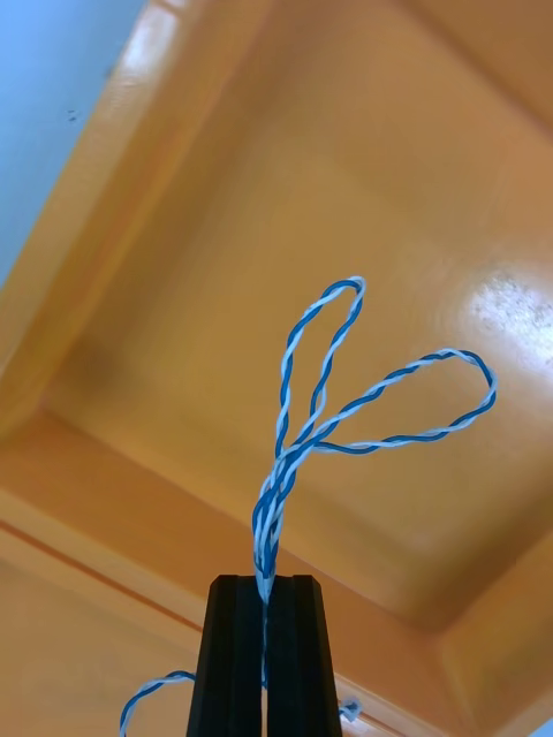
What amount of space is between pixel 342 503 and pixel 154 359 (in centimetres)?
14.2

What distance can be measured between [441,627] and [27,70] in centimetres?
40.4

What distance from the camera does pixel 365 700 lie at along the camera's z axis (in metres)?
0.24

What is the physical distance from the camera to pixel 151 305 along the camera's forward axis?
242mm

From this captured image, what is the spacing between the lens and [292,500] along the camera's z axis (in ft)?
0.91

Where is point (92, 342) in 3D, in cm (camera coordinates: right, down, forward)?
(-9.5, -1.4, 24.8)

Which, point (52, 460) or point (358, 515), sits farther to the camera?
point (358, 515)

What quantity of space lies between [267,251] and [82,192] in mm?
94

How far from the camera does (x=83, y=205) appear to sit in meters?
0.17

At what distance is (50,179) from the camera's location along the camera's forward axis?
22.6 cm

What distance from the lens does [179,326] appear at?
24.5cm

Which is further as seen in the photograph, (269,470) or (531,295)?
(269,470)

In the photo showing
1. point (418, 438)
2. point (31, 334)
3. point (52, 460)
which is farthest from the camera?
point (418, 438)

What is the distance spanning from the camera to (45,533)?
212 mm

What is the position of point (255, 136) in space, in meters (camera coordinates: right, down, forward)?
(-0.006, -0.111, 0.217)

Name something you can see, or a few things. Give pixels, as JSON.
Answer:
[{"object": "blue-white cable", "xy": [347, 411]}]

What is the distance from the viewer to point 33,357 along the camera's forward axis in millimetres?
213

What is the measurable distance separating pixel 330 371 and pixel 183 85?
0.15m
